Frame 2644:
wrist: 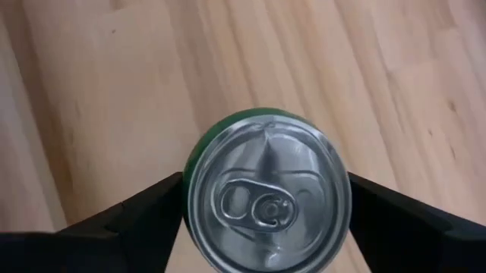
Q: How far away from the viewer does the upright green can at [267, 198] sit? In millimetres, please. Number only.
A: 81
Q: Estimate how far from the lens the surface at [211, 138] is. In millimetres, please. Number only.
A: 84
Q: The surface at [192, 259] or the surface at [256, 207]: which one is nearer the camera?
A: surface at [256, 207]
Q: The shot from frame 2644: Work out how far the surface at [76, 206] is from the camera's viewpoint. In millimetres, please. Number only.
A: 196
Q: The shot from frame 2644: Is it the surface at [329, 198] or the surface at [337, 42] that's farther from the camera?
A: surface at [337, 42]
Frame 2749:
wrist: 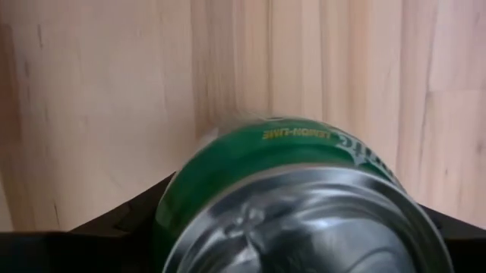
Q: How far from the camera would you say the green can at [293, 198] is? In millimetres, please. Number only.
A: 52
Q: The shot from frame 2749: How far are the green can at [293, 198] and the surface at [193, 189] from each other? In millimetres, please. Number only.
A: 27
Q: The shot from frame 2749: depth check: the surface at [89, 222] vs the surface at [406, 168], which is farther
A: surface at [406, 168]
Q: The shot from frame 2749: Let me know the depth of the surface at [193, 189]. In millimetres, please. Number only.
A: 65
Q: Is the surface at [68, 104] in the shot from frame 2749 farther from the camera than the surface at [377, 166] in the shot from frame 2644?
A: Nope.
